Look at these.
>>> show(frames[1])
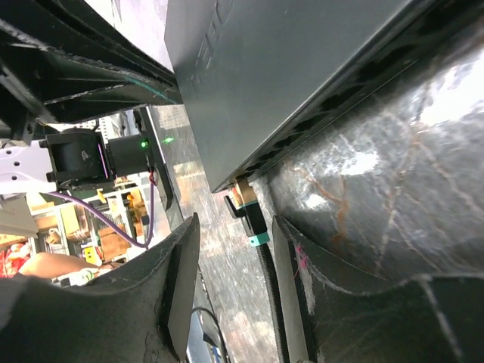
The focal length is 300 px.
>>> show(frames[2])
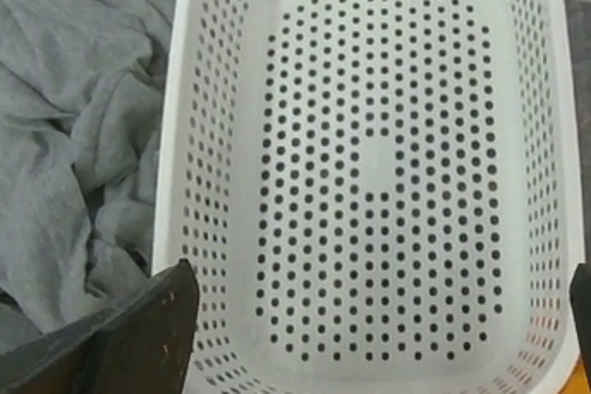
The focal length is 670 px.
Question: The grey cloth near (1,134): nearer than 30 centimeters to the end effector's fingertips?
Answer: no

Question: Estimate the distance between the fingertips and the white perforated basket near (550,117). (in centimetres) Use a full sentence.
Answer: The white perforated basket near (550,117) sits 28.5 centimeters from the gripper's fingertips.

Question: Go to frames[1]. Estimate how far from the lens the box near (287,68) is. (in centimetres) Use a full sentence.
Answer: The distance from the camera to the box near (287,68) is 7.6 centimeters.

